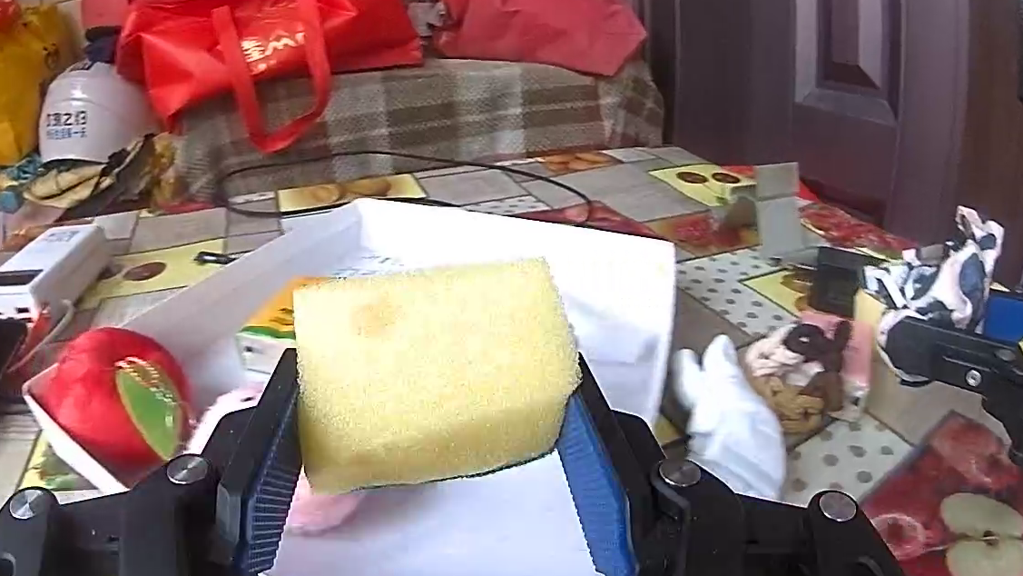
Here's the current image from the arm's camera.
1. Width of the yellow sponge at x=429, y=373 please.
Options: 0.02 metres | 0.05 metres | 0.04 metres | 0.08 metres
0.05 metres
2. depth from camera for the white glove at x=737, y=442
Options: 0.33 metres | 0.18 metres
0.18 metres
